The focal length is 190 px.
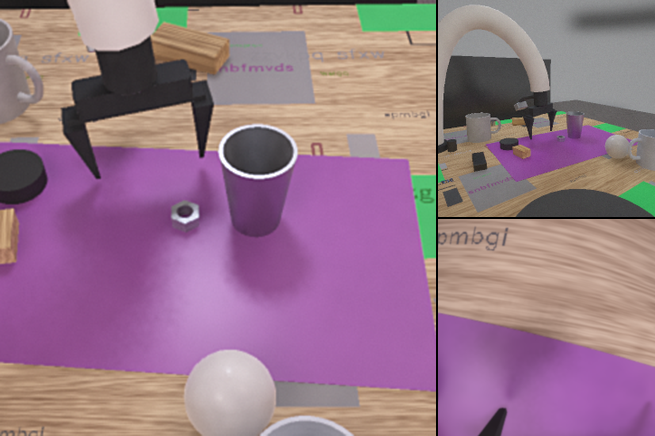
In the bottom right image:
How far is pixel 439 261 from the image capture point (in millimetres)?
91

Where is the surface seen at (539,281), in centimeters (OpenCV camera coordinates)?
(-0.4, -2.4, 9.5)

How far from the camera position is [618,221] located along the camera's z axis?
83mm

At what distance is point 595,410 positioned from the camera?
119mm

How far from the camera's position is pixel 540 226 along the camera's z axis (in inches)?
3.39

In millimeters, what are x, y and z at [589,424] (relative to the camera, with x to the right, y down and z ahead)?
(32, 72, 123)

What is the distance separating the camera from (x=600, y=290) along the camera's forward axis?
9.5 cm

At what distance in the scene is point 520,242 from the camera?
8.9 centimetres

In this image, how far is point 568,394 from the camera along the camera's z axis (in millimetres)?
114

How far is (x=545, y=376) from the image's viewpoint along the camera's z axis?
11.1 centimetres

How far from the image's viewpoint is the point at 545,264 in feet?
0.302

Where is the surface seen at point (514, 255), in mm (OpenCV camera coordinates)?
(-17, -38, 91)
